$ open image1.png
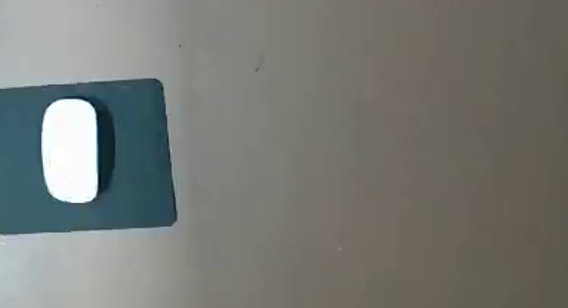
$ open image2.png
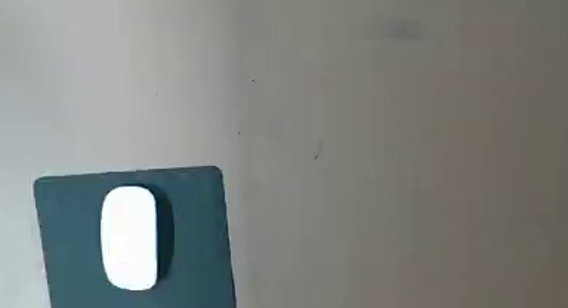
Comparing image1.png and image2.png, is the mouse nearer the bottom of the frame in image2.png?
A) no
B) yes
B
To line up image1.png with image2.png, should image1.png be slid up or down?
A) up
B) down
B
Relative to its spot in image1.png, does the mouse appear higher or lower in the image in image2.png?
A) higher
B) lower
B
